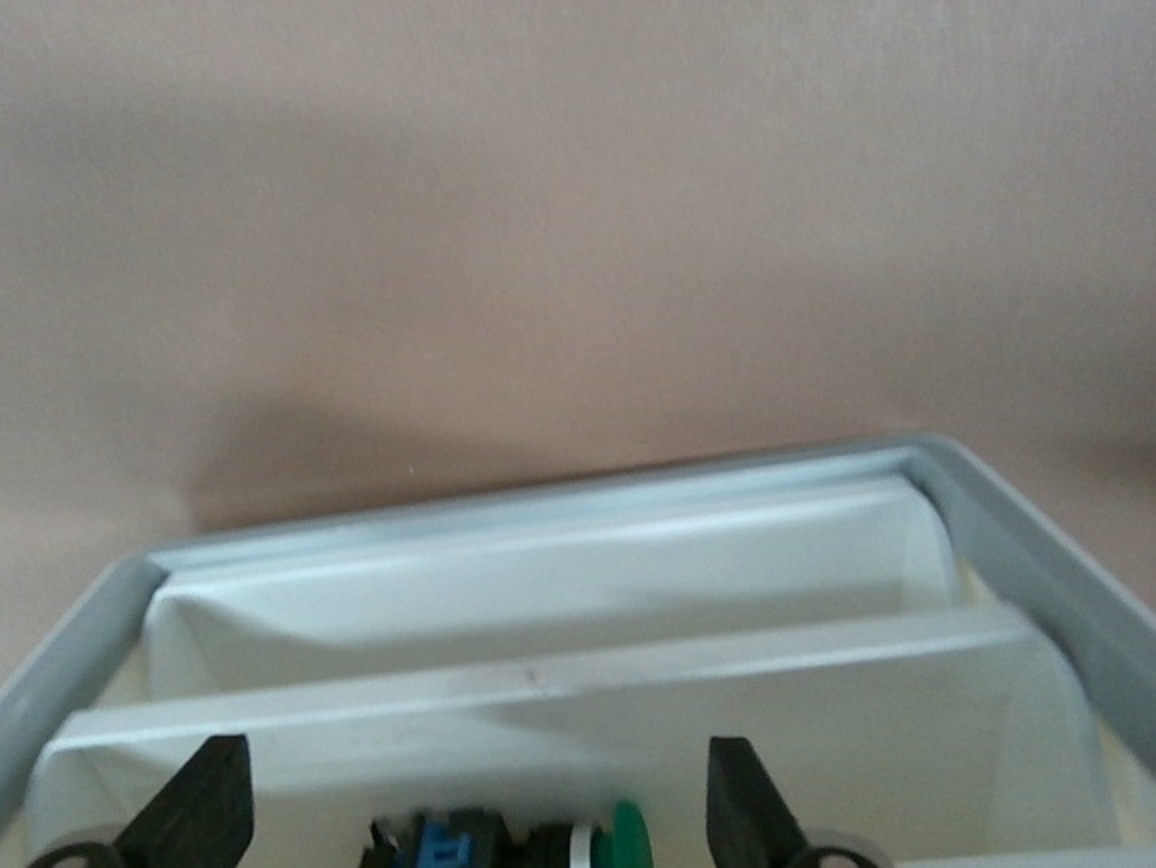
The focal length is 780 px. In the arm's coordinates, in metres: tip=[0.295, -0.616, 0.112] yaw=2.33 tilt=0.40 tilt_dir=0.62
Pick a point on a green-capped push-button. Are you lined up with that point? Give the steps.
Green-capped push-button: at (513, 851)
Where the gripper would land: (492, 686)
Gap right in the picture: about 0.003 m
Gap up in the picture: about -0.052 m
Picture right, in the arm's axes = (cos(yaw), sin(yaw)) = (cos(2.33), sin(2.33)) = (-0.688, 0.725)
Picture up, in the arm's axes = (-sin(yaw), cos(yaw)) = (-0.725, -0.688)
Move = gap right * picture right + gap up * picture up = 0.003 * (-0.688, 0.725) + (-0.052) * (-0.725, -0.688) = (0.036, 0.038) m
New position = tip + move = (0.295, -0.616) + (0.036, 0.038) = (0.331, -0.578) m
Distance to move = sqrt(0.036^2 + 0.038^2) = 0.052 m
Lined up (within 0.02 m)? 0.052 >= 0.02, so no
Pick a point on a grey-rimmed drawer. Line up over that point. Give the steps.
Grey-rimmed drawer: at (545, 509)
Where the gripper would land: (492, 686)
Gap right in the picture: about 0.010 m
Gap up in the picture: about 0.008 m
Picture right, in the arm's axes = (cos(yaw), sin(yaw)) = (cos(2.33), sin(2.33)) = (-0.688, 0.725)
Picture up, in the arm's axes = (-sin(yaw), cos(yaw)) = (-0.725, -0.688)
Move = gap right * picture right + gap up * picture up = 0.010 * (-0.688, 0.725) + 0.008 * (-0.725, -0.688) = (-0.013, 0.002) m
New position = tip + move = (0.295, -0.616) + (-0.013, 0.002) = (0.282, -0.614) m
Distance to move = sqrt((-0.013)^2 + 0.002^2) = 0.013 m
Lined up already (within 0.02 m)? 0.013 < 0.02, so yes
